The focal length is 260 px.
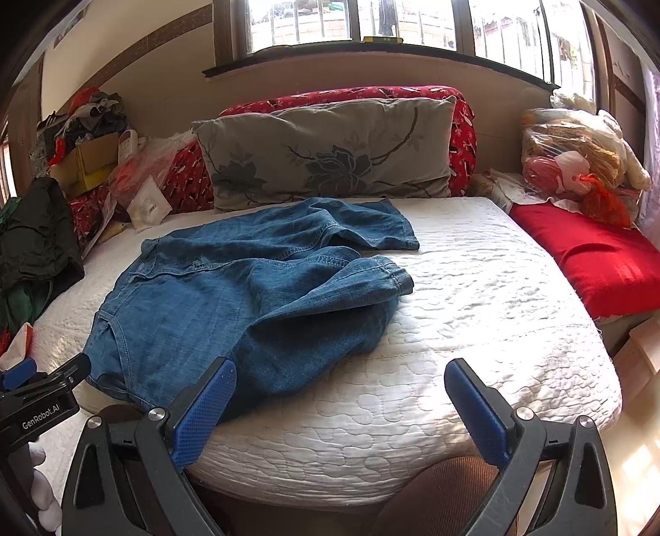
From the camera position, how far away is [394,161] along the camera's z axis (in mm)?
561

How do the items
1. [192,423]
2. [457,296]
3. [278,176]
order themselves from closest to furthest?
[192,423], [457,296], [278,176]

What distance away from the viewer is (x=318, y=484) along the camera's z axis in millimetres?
177

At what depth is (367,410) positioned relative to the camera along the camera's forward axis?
0.213m

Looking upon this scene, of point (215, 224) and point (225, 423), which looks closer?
point (225, 423)

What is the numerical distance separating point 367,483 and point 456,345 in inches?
6.85

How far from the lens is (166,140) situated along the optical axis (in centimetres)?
73.3

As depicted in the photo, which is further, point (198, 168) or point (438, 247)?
point (198, 168)

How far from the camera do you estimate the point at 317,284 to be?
0.880 ft

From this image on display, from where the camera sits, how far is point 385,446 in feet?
0.618

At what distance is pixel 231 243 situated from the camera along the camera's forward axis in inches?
15.21

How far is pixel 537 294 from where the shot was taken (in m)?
0.286

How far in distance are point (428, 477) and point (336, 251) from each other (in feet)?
0.832

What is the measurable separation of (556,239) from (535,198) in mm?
251

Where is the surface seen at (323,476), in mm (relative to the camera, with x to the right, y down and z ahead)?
(-8, 192, 180)

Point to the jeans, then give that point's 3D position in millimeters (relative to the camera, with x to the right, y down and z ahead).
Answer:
(248, 299), at (-104, 39, 314)

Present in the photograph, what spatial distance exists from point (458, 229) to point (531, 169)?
557 millimetres

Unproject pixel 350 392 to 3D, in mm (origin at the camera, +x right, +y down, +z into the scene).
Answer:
(19, 121, 227)
